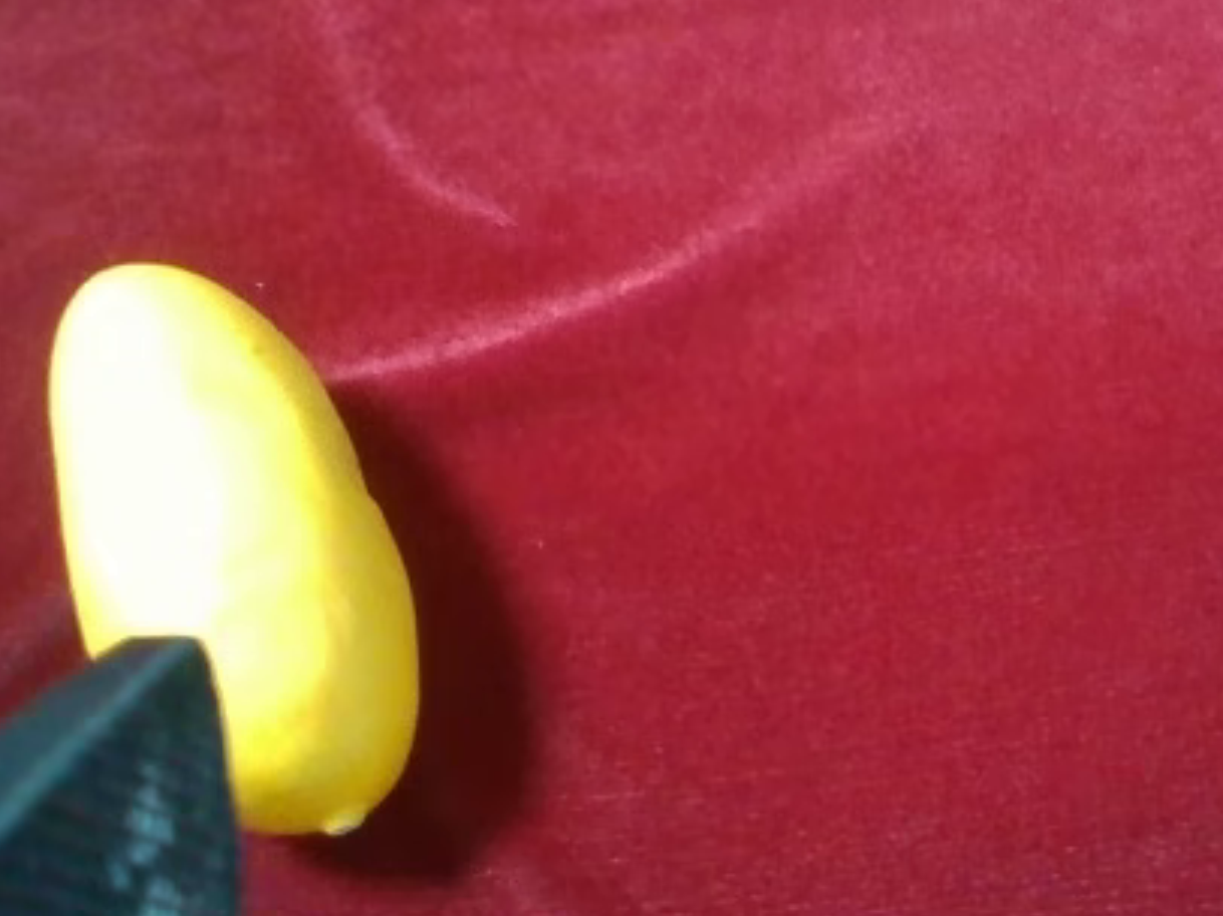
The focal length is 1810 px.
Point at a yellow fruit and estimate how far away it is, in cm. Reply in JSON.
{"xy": [224, 522], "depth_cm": 33.6}
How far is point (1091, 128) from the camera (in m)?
0.445
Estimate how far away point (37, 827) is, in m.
0.094
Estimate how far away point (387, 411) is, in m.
0.413
